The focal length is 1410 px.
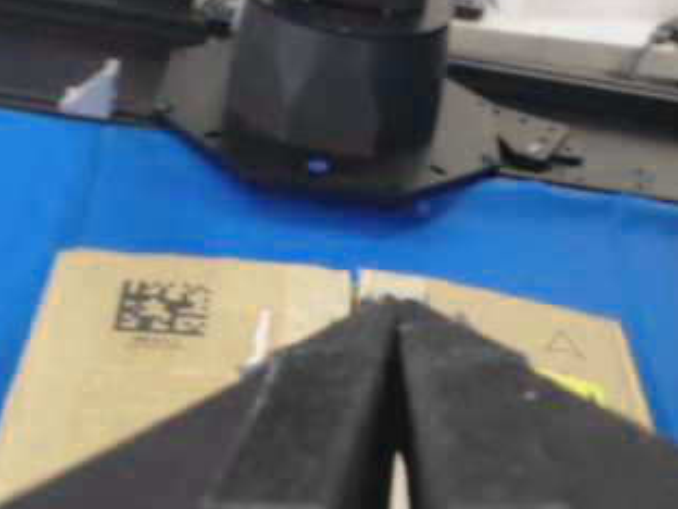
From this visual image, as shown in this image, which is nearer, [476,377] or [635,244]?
[476,377]

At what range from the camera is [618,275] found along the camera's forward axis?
0.759 metres

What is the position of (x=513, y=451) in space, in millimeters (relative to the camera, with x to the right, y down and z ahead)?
(11, 12, 88)

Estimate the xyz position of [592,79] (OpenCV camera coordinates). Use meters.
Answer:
(0.175, -0.121, 0.972)

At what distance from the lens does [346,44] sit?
752 mm

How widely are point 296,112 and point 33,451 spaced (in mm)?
397

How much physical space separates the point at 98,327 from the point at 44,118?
1.250 ft

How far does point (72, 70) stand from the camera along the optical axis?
88.8 centimetres

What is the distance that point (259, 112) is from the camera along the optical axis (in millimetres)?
789

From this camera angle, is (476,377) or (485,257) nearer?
(476,377)

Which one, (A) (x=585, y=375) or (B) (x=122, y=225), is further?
(B) (x=122, y=225)

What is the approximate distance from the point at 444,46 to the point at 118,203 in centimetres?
20.6

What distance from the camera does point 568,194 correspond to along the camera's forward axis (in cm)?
83.1

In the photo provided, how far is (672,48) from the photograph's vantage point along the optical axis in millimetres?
1213

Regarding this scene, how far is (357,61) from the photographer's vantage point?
75.8 centimetres

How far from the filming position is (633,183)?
870mm

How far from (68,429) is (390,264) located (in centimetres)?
33.8

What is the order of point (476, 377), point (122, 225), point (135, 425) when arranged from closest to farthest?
point (476, 377), point (135, 425), point (122, 225)

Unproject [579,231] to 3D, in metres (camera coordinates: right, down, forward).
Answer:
(0.136, -0.013, 0.796)

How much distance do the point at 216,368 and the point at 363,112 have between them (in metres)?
0.349

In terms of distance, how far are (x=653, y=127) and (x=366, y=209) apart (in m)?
0.269

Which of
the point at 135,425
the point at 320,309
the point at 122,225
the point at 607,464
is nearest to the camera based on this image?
the point at 607,464

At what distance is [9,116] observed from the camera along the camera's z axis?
81.4cm
